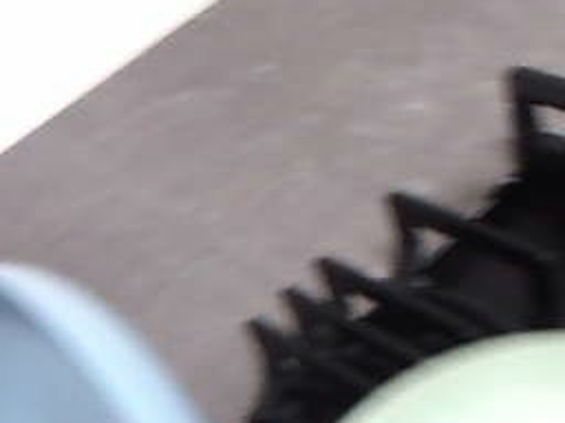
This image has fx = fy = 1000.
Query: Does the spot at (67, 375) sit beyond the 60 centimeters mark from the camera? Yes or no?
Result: no
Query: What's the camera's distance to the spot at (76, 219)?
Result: around 75.3 centimeters
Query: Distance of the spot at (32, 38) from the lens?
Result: around 85.3 centimeters
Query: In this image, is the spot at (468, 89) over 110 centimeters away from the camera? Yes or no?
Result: no
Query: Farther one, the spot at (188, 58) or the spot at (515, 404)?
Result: the spot at (188, 58)
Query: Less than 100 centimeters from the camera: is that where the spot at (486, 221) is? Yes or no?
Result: yes
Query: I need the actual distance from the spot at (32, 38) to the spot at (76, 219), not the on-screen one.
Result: around 17.9 centimeters
